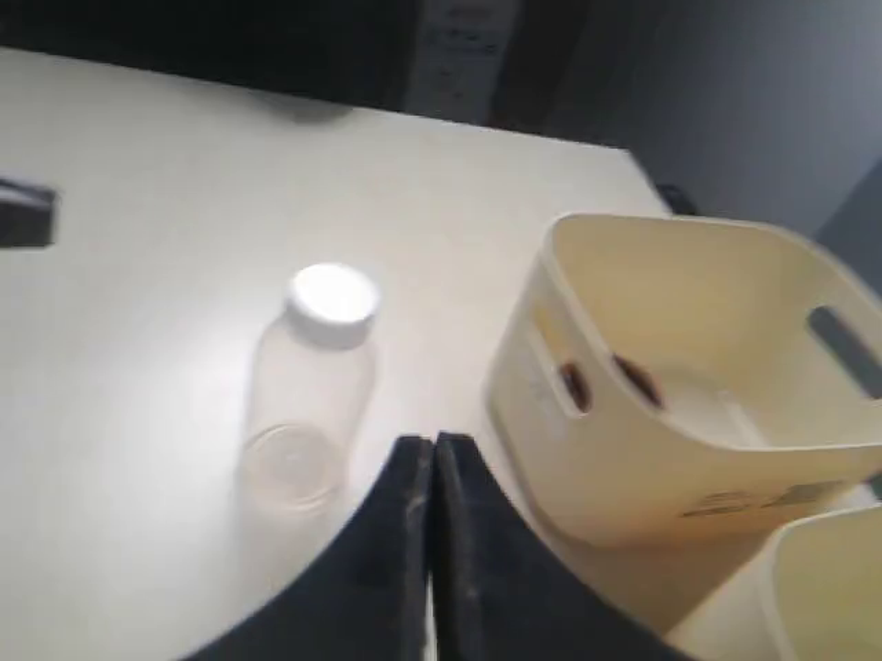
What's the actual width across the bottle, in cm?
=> 5.8
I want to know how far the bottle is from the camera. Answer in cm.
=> 30.4
